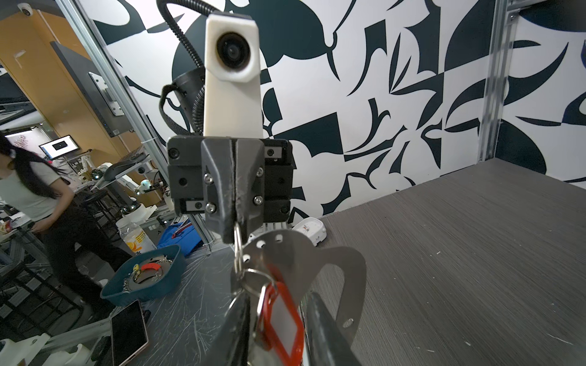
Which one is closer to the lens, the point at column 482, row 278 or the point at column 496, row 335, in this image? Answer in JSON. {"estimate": "point at column 496, row 335"}
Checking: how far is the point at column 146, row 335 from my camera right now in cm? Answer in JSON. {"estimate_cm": 51.1}
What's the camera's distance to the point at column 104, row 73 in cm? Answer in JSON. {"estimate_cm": 52.6}
